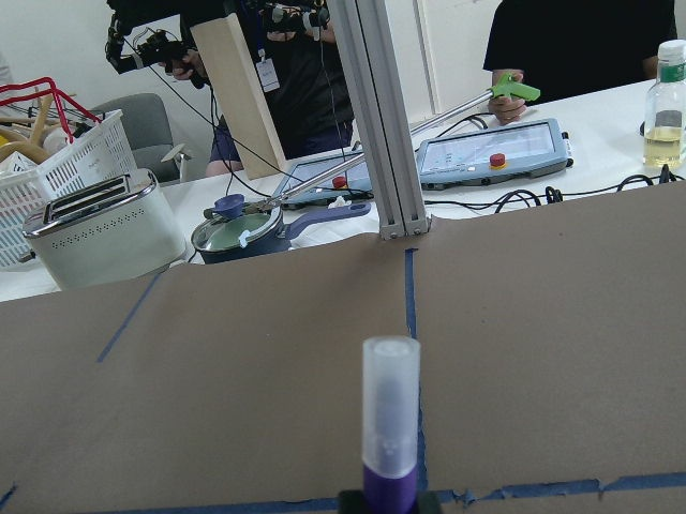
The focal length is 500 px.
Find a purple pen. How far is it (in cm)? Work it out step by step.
Location: (391, 358)
Edges: (362, 424), (416, 425)
Size in pixels = sqrt((416 - 362)^2 + (425 - 424)^2) = 54 px
Real size: about 1.6 cm
Depth = focal length * real size / size in pixels = 500 * 1.6 / 54 = 14.8 cm
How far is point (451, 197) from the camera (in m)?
0.939
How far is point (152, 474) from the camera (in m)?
0.452
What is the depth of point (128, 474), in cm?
46.0
